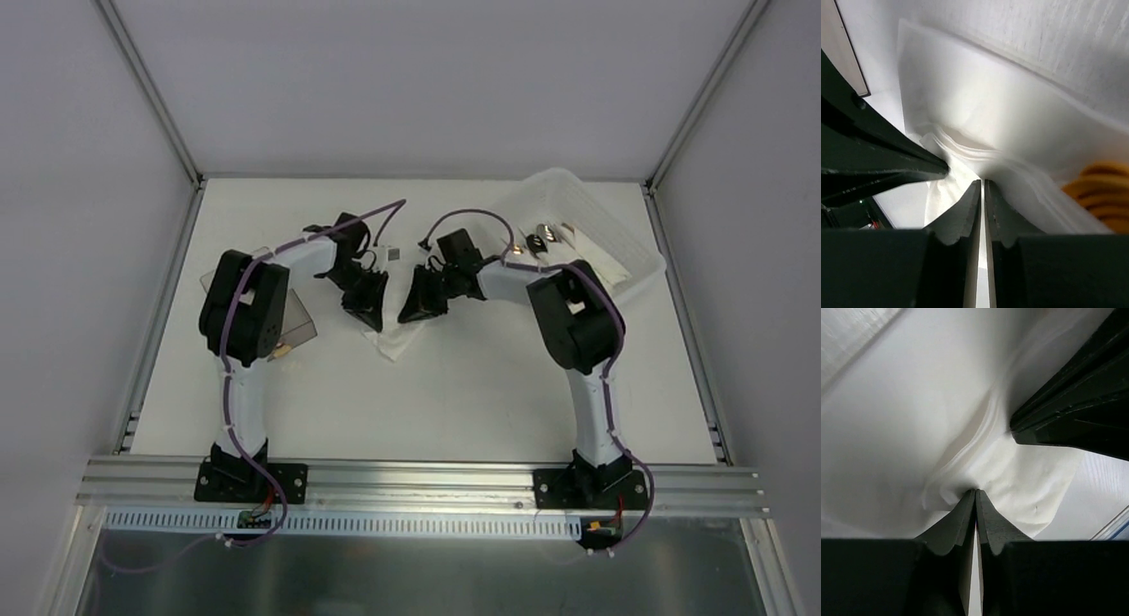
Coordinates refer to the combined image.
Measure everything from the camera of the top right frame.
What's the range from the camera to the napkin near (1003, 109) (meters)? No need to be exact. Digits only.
0.12

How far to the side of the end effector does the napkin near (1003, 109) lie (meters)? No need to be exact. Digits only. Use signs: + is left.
-0.01

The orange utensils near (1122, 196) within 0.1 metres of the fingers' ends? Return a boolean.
true

